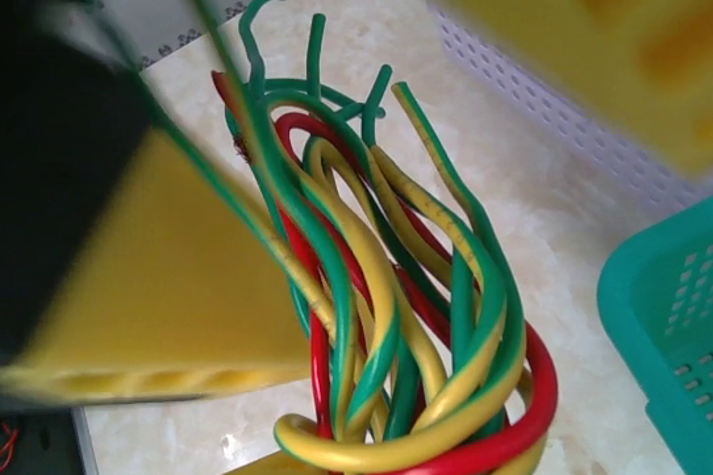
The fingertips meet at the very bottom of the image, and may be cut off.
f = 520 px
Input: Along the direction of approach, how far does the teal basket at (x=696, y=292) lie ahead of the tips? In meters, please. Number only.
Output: 0.157
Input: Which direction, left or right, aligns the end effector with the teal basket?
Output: right
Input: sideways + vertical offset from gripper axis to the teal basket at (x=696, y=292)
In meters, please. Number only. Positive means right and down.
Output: [0.161, 0.049]
